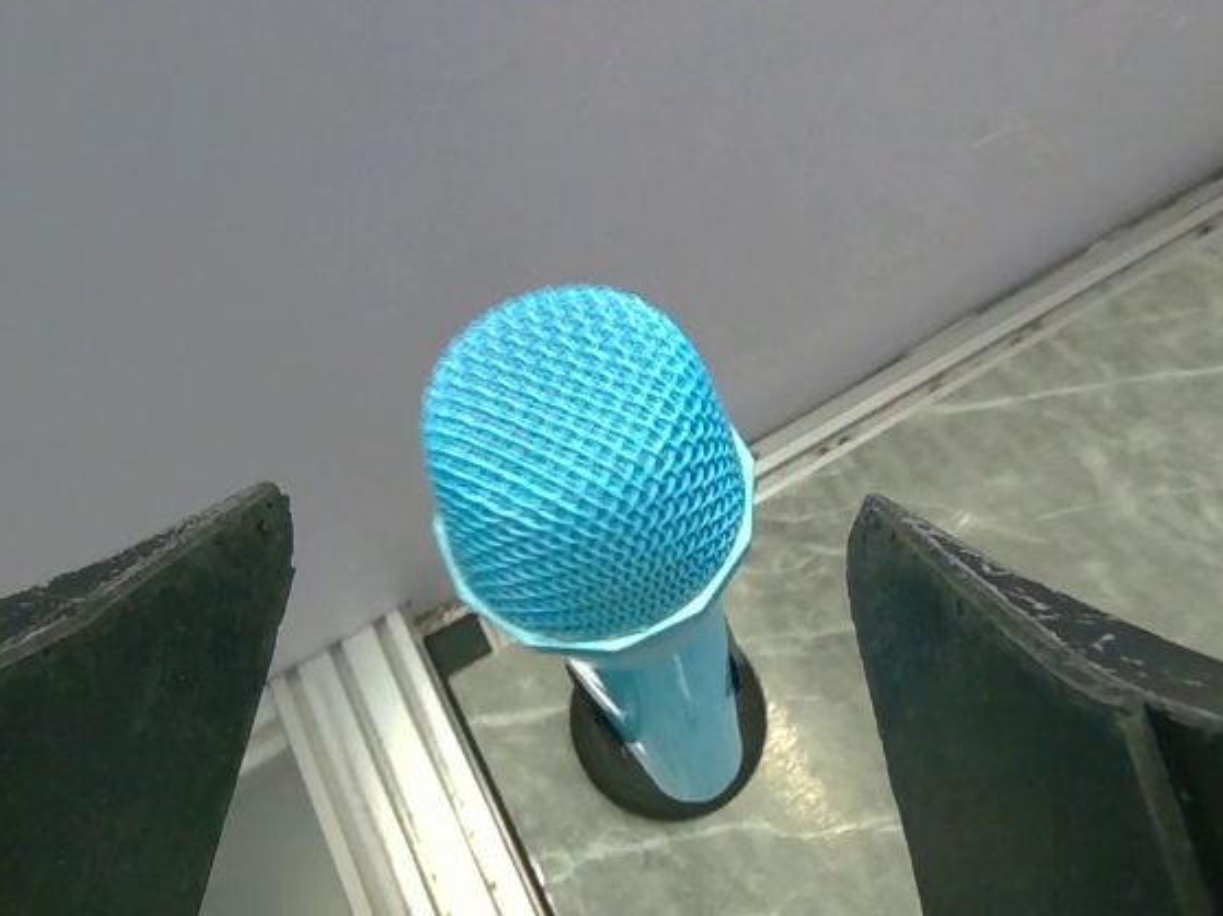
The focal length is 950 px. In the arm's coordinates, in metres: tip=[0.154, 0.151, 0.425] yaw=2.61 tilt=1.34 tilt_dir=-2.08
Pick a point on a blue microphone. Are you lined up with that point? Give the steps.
Blue microphone: pixel (588, 461)
Spot straight below the gripper: (570, 507)
Error right in the picture ~ 0.006 m
Error up in the picture ~ -0.007 m (measured parallel to the ground, though from here the point appears above the landing spot)
Picture right, in the arm's axes = (cos(yaw), sin(yaw)) = (cos(2.61), sin(2.61)) = (-0.862, 0.507)
Picture up, in the arm's axes = (-sin(yaw), cos(yaw)) = (-0.507, -0.862)
Move = error right * picture right + error up * picture up = 0.006 * (-0.862, 0.507) + (-0.007) * (-0.507, -0.862) = (-0.002, 0.009) m
Target = tip + move = (0.154, 0.151) + (-0.002, 0.009) = (0.152, 0.160) m
Length of the move = sqrt((-0.002)**2 + 0.009**2) = 0.009 m
Lined up (within 0.02 m)? 0.009 < 0.02, so yes
